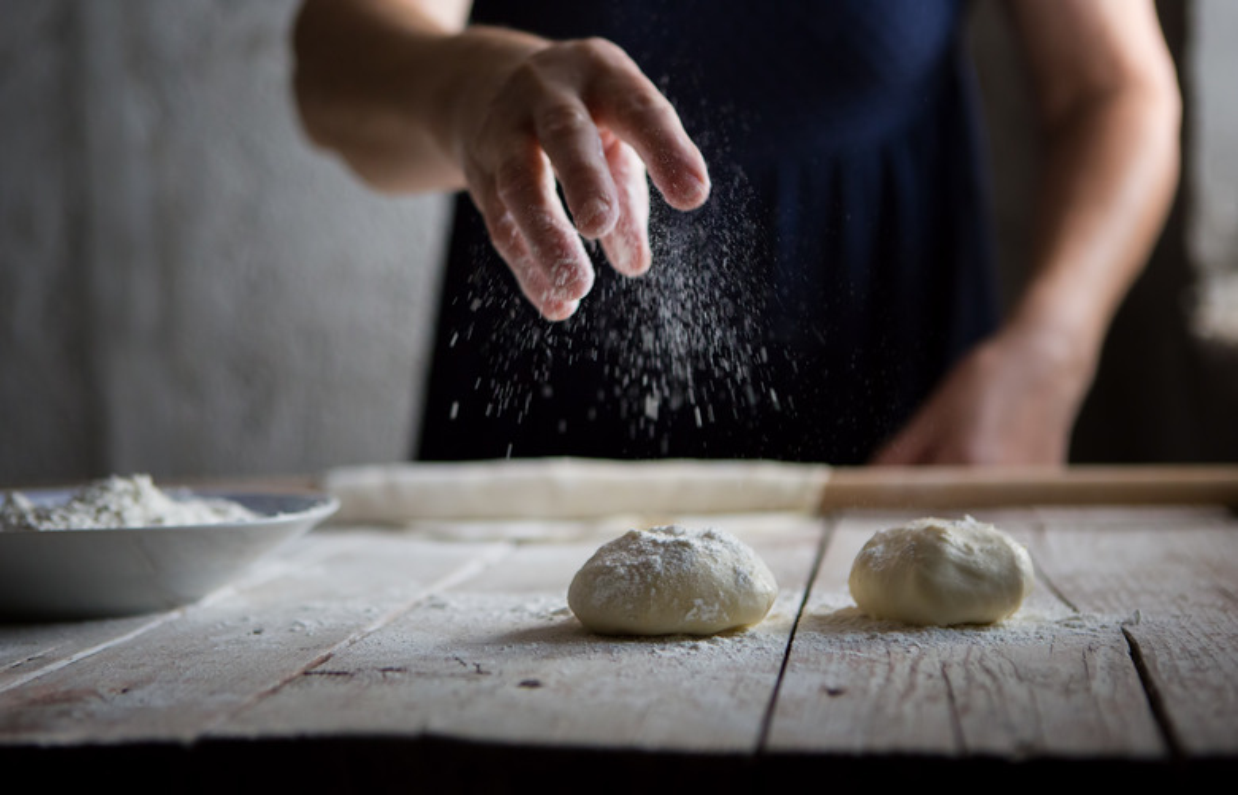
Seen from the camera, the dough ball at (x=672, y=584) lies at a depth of 0.712 m.
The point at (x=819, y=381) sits 0.779 m from the camera.
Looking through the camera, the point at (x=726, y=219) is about 0.711 m away.
